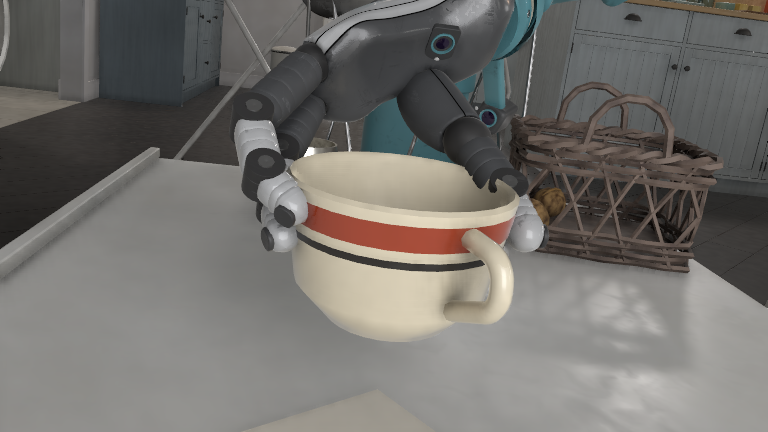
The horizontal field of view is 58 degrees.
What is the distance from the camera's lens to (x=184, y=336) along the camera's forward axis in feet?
1.288

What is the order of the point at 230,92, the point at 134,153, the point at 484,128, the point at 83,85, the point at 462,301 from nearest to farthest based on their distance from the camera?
the point at 462,301 → the point at 484,128 → the point at 230,92 → the point at 134,153 → the point at 83,85

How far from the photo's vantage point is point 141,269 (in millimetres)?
482

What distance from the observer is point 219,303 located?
1.451 ft

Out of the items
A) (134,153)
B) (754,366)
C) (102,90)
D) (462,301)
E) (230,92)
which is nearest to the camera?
(462,301)

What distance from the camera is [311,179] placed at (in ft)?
0.966

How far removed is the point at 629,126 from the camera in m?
3.513

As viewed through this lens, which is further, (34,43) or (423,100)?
(34,43)

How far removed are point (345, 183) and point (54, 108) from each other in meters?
3.837

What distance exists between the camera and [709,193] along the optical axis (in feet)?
11.827

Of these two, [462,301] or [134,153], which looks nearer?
[462,301]

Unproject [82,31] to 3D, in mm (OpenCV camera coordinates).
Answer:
(-1704, -1042, 3903)

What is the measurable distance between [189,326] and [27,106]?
147.39 inches

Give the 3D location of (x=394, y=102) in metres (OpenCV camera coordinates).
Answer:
(0.016, -0.168, 1.024)

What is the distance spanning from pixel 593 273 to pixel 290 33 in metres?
5.431

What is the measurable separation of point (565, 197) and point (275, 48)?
4948 mm

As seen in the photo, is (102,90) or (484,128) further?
(102,90)

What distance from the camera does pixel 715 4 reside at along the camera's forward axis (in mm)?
3688

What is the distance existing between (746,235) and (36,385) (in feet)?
9.622

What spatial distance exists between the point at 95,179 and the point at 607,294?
219.3 cm

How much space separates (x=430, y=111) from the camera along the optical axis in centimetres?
32.0

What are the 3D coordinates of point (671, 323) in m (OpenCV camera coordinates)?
(0.210, 0.079, 0.505)

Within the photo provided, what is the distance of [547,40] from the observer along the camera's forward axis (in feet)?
12.178
